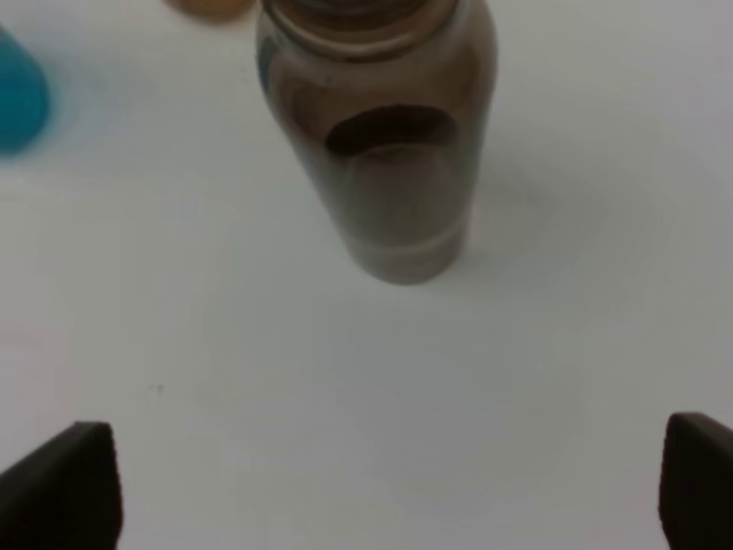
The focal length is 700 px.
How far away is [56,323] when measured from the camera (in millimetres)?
354

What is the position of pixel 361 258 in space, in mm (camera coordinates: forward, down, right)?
(330, -8, -4)

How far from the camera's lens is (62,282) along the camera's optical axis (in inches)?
14.09

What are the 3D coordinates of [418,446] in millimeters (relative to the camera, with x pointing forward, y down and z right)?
(336, 82, 24)

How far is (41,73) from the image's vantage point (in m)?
0.372

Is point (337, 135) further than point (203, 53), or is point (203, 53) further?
point (203, 53)

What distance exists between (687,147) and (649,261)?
0.211 feet

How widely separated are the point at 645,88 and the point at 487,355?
16.3 centimetres

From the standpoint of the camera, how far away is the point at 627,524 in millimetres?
326

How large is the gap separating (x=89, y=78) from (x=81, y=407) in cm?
17.3

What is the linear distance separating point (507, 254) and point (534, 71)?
0.101m

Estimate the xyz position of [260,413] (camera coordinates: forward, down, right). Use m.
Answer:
(0.342, 0.067, -0.053)

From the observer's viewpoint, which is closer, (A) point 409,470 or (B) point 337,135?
(B) point 337,135

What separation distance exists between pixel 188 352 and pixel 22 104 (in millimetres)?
150

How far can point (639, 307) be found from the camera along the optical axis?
34.5 cm

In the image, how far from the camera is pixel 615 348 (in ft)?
1.120

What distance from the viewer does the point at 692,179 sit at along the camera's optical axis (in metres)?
0.357

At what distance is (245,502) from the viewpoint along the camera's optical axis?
33.4 centimetres

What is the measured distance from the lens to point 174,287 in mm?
356

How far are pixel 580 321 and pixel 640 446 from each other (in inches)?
2.53

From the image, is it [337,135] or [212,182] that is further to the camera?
[212,182]
